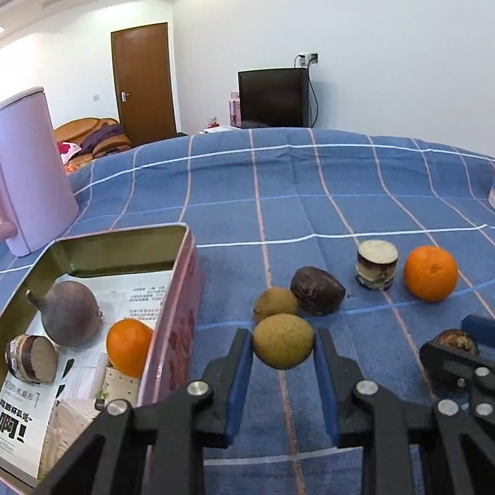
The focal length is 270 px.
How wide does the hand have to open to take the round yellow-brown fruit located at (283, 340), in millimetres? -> Roughly 26 mm
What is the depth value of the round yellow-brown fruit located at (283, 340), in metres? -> Roughly 0.108 m
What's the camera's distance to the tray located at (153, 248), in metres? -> Roughly 0.198 m
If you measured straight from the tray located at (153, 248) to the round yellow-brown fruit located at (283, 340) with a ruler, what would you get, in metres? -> Roughly 0.144 m
